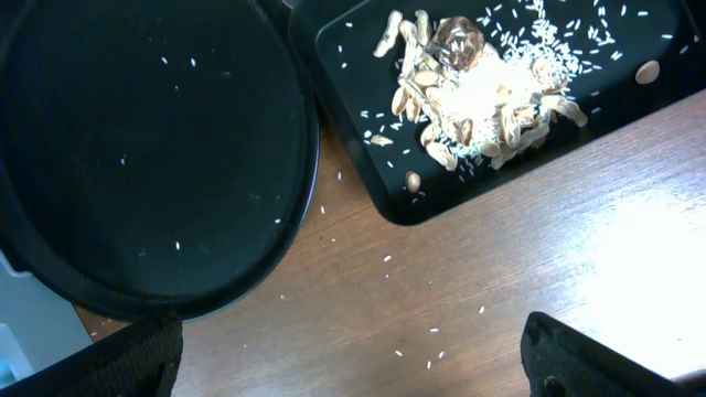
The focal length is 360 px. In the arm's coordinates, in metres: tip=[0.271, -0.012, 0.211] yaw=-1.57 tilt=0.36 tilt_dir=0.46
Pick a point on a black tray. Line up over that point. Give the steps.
Black tray: at (356, 88)
Spot straight below the gripper: (390, 217)
Offset right in the picture: about -0.031 m
Offset up in the picture: about 0.103 m
Picture right, in the arm's axes = (cos(yaw), sin(yaw)) = (cos(-1.57), sin(-1.57)) = (0.001, -1.000)
Picture up, in the arm's axes = (-sin(yaw), cos(yaw)) = (1.000, 0.001)
Move = offset right * picture right + offset up * picture up = -0.031 * (0.001, -1.000) + 0.103 * (1.000, 0.001) = (0.103, 0.031) m
Target = tip + move = (0.271, -0.012) + (0.103, 0.031) = (0.374, 0.019) m
Distance to move = sqrt(0.103^2 + 0.031^2) = 0.108 m
Lined up already (within 0.02 m)? 0.108 >= 0.02, so no
